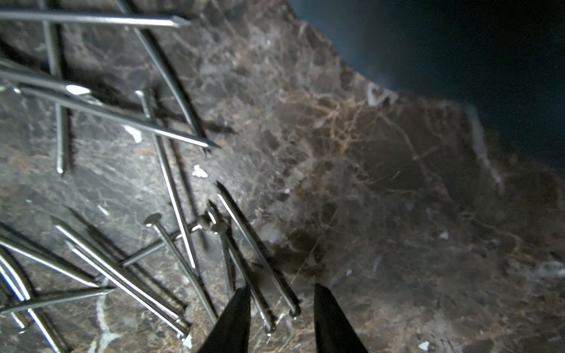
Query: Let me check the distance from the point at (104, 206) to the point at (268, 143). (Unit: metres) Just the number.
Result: 0.081
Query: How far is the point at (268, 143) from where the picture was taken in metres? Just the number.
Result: 0.078
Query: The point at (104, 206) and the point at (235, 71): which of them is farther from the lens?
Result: point at (104, 206)
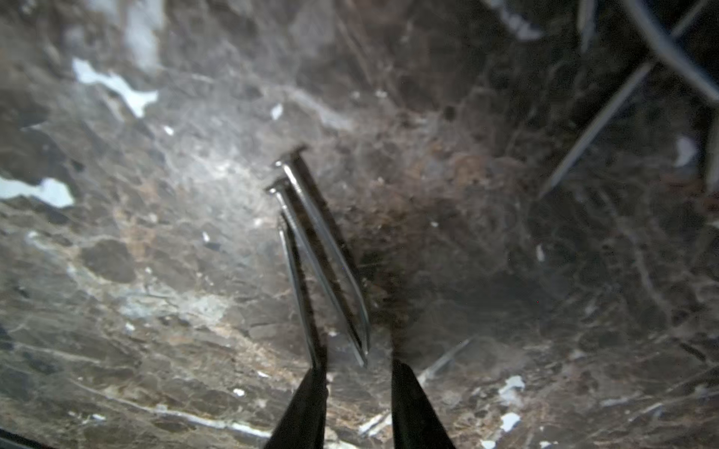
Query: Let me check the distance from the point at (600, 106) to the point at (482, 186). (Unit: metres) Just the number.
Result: 0.031
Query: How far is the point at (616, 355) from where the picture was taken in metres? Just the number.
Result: 0.096
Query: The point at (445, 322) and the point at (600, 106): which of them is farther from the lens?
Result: point at (445, 322)
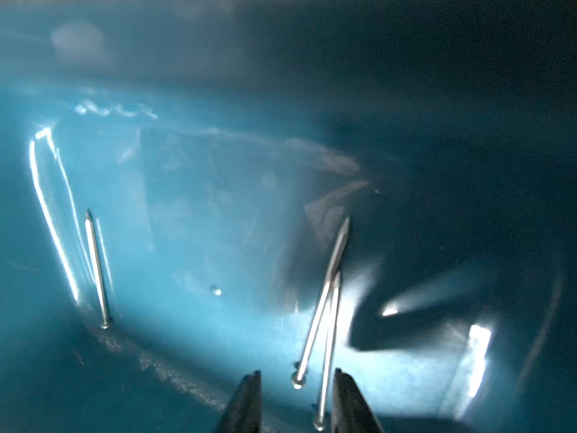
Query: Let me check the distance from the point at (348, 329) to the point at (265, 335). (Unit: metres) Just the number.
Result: 0.040
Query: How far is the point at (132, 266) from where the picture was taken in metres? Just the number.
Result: 0.143
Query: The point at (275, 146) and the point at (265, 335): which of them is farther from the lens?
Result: point at (265, 335)
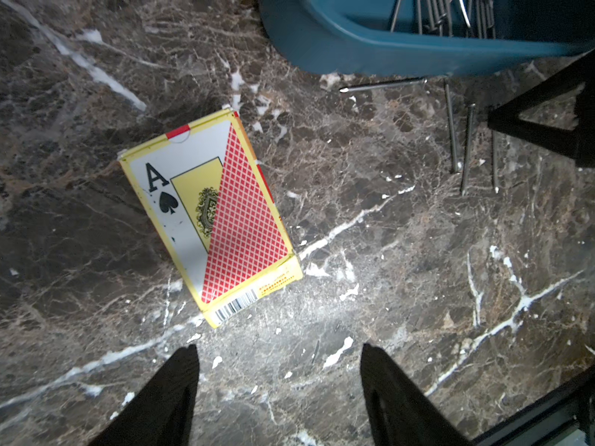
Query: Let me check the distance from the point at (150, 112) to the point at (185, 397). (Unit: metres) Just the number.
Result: 0.137
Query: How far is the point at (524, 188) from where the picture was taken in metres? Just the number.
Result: 0.263
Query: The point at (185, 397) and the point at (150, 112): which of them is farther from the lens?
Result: point at (150, 112)
